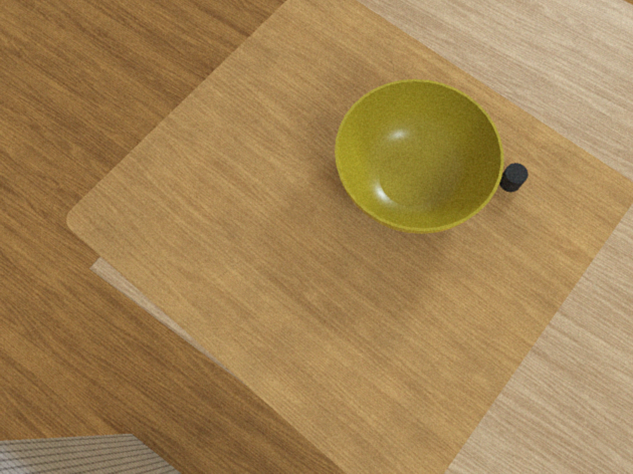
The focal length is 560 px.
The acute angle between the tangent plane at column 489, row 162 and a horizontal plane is 71 deg.
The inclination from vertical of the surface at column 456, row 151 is 45 deg.
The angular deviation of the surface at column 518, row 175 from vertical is 90 deg.
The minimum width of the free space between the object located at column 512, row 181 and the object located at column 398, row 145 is 28 mm.
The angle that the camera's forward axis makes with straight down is 18 deg.
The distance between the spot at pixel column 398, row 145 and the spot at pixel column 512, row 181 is 132 mm.
